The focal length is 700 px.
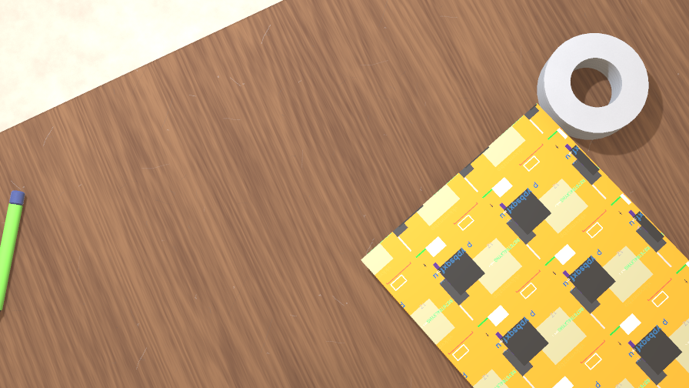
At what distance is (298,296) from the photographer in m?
0.446

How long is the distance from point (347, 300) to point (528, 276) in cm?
11.3

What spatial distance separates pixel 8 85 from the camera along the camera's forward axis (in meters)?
1.227

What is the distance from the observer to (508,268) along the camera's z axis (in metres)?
0.434

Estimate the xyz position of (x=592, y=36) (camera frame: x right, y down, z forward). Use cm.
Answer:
(15.7, -9.9, 44.4)

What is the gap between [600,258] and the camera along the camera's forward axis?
0.433 metres

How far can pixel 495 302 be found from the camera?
0.431m

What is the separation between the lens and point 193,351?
1.454 feet

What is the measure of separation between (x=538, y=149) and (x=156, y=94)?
9.92 inches

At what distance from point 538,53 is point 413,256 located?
159 millimetres

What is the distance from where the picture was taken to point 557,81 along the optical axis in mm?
441

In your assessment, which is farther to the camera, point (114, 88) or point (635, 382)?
point (114, 88)

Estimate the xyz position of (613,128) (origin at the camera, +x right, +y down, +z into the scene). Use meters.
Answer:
(0.166, -0.041, 0.435)

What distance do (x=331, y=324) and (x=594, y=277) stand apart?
0.165 meters

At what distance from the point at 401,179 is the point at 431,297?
0.255 ft

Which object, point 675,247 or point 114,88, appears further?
point 114,88

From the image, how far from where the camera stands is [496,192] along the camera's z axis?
44.1cm

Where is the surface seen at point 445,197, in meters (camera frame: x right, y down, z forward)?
(0.063, 0.002, 0.442)

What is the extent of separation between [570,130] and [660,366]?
15.2cm

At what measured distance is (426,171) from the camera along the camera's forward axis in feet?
1.492

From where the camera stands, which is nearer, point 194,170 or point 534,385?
point 534,385
